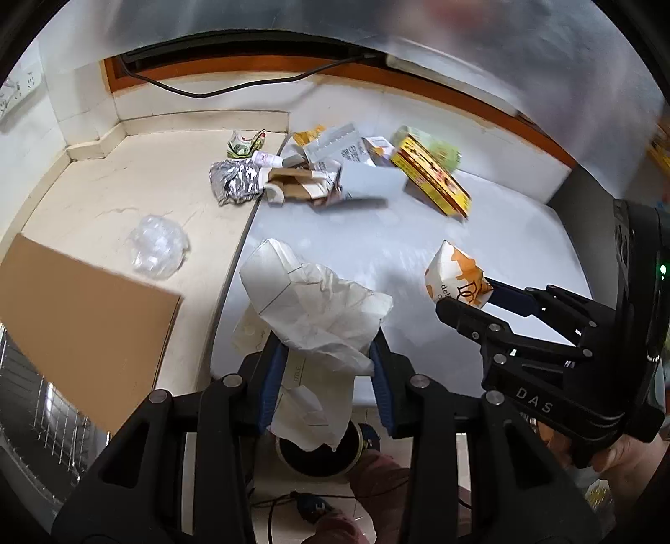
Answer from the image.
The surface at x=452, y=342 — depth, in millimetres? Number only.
262

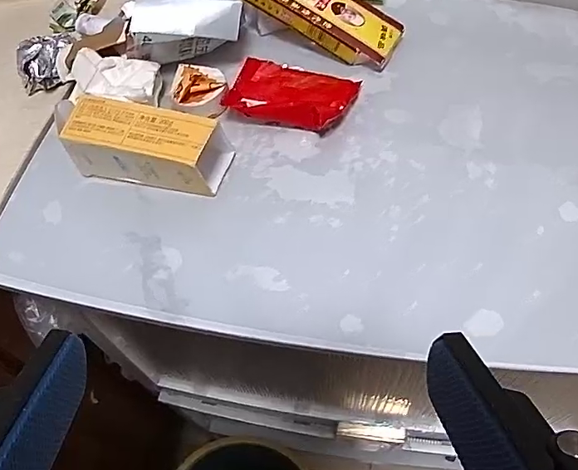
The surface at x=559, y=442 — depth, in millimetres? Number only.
79

